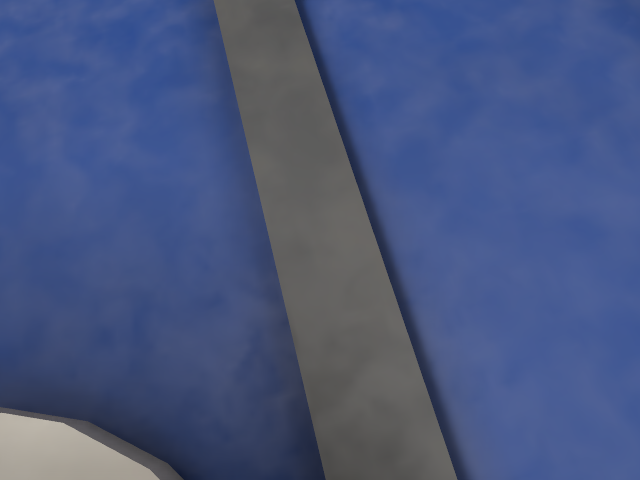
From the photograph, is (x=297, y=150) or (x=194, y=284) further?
(x=194, y=284)

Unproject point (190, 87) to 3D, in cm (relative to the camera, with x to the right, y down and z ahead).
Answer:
(-11.6, -13.6, 37.3)

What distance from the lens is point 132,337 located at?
0.965ft

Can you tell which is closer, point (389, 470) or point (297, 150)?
point (389, 470)

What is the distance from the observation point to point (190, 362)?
0.934ft

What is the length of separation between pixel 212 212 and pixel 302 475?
7.63 inches

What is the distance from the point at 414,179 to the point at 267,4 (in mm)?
175

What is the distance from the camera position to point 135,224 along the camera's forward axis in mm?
327

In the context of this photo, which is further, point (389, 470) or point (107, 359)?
point (107, 359)

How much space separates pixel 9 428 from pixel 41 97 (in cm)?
28.5

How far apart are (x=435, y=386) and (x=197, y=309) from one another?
170 millimetres

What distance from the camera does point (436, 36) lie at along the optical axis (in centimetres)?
37.3

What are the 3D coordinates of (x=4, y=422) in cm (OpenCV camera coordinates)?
(-19.2, 11.1, 25.4)

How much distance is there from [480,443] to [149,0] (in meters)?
0.48

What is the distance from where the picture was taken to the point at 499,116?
13.27 inches

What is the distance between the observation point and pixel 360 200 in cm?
25.3

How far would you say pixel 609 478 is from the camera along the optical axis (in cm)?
24.2

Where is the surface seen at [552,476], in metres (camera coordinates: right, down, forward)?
(0.136, 0.138, 0.244)

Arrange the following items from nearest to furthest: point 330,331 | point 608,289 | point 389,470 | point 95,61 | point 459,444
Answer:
1. point 389,470
2. point 330,331
3. point 459,444
4. point 608,289
5. point 95,61

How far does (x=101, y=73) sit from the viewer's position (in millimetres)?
388

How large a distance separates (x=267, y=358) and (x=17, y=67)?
1.218 ft

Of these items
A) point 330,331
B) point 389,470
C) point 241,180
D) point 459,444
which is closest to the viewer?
point 389,470

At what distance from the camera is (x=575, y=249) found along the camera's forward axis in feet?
0.96
